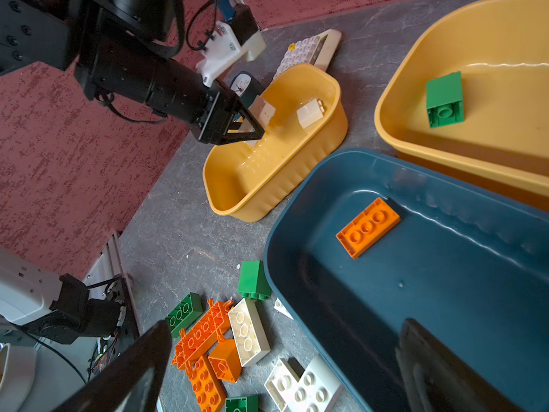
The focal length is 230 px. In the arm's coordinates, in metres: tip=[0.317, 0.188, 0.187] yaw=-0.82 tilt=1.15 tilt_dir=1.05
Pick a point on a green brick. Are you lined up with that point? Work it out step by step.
Green brick: pixel (253, 286)
Where the gripper would land, going straight down: (383, 356)
Gap right in the picture: about -0.133 m
Gap up in the picture: about 0.071 m
Picture right, in the arm's axes = (cos(yaw), sin(yaw)) = (cos(-0.82), sin(-0.82)) = (0.682, -0.731)
Picture up, in the arm's axes = (-sin(yaw), cos(yaw)) = (0.731, 0.682)
Move = gap right * picture right + gap up * picture up = -0.133 * (0.682, -0.731) + 0.071 * (0.731, 0.682) = (-0.039, 0.146) m
Target = tip + move = (0.317, 0.188) + (-0.039, 0.146) = (0.278, 0.334) m
Distance to move = sqrt((-0.039)^2 + 0.146^2) = 0.151 m
Lined up (within 0.02 m)? 0.151 >= 0.02, so no
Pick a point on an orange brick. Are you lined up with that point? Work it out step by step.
Orange brick: pixel (373, 222)
Where the gripper would land, going straight down: (383, 356)
Gap right in the picture: about 0.020 m, after correcting for the viewing angle (in raw pixels, the point is left of the landing spot)
Gap up in the picture: about 0.117 m
Picture right, in the arm's axes = (cos(yaw), sin(yaw)) = (cos(-0.82), sin(-0.82)) = (0.682, -0.731)
Picture up, in the arm's axes = (-sin(yaw), cos(yaw)) = (0.731, 0.682)
Move = gap right * picture right + gap up * picture up = 0.020 * (0.682, -0.731) + 0.117 * (0.731, 0.682) = (0.099, 0.065) m
Target = tip + move = (0.317, 0.188) + (0.099, 0.065) = (0.416, 0.253) m
Distance to move = sqrt(0.099^2 + 0.065^2) = 0.118 m
Lined up (within 0.02 m)? 0.118 >= 0.02, so no
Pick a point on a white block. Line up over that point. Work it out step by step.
White block: pixel (251, 341)
Where the gripper would land, going straight down: (383, 356)
Gap right in the picture: about -0.143 m
Gap up in the picture: about 0.016 m
Picture right, in the arm's axes = (cos(yaw), sin(yaw)) = (cos(-0.82), sin(-0.82)) = (0.682, -0.731)
Picture up, in the arm's axes = (-sin(yaw), cos(yaw)) = (0.731, 0.682)
Move = gap right * picture right + gap up * picture up = -0.143 * (0.682, -0.731) + 0.016 * (0.731, 0.682) = (-0.086, 0.115) m
Target = tip + move = (0.317, 0.188) + (-0.086, 0.115) = (0.231, 0.303) m
Distance to move = sqrt((-0.086)^2 + 0.115^2) = 0.144 m
Already lined up (within 0.02 m)? 0.144 >= 0.02, so no
